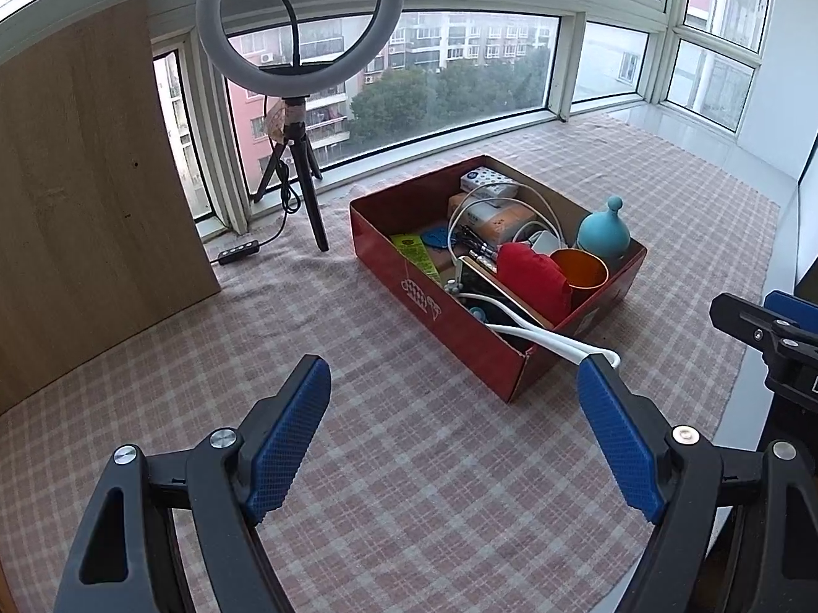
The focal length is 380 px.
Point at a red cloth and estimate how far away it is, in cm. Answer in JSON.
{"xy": [532, 279], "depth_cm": 37.5}
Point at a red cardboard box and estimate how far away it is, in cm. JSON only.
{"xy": [399, 263], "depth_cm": 42.3}
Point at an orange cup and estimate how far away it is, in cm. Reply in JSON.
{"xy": [579, 270], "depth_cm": 43.9}
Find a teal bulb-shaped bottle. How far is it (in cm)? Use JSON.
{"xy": [606, 229], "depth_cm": 41.4}
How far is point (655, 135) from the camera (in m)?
1.068
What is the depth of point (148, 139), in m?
0.326
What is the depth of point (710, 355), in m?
0.417
